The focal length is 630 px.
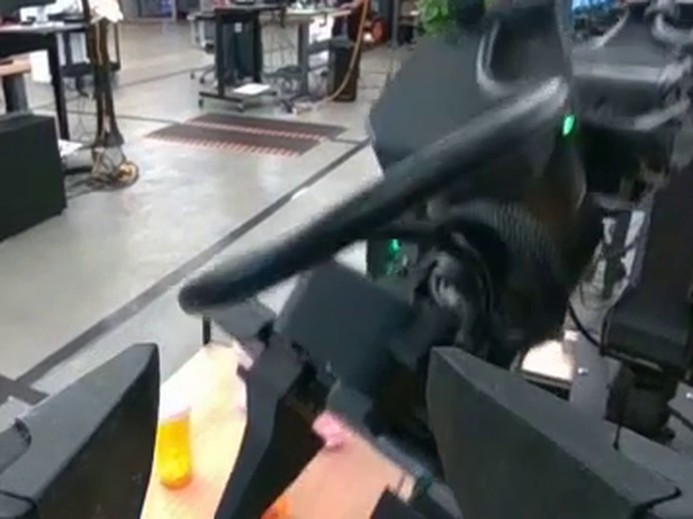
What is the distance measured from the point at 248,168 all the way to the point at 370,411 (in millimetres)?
4151

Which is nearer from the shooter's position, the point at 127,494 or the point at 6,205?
the point at 127,494

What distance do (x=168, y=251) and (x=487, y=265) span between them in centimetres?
296.6

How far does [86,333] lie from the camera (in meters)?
2.341

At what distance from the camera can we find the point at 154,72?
243.63 inches

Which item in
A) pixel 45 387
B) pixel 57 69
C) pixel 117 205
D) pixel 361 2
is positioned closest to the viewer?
pixel 45 387

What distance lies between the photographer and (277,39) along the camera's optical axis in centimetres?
601.4

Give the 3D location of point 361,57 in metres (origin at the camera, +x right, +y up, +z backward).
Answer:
(0.108, 1.760, -5.580)

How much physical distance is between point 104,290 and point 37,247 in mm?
637

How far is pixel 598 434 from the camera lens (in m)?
0.079

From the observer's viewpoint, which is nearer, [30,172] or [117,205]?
[30,172]

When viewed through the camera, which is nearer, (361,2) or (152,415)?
(152,415)

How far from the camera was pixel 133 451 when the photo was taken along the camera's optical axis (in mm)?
82

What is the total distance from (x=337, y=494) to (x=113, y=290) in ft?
8.136

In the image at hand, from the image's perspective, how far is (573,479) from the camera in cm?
7.3

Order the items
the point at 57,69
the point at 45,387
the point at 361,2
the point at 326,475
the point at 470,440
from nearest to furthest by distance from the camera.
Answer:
the point at 470,440 < the point at 326,475 < the point at 45,387 < the point at 57,69 < the point at 361,2

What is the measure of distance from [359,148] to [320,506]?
445.8 centimetres

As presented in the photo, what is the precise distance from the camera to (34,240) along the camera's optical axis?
3.095 m

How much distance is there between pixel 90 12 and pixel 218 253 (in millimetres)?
2102

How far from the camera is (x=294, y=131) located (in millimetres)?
5096

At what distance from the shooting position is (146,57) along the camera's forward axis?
6.125 m

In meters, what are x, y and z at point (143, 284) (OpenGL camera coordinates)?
(-0.912, -0.113, -2.728)

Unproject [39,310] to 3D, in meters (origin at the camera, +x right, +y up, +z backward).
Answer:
(-1.283, -0.212, -2.481)
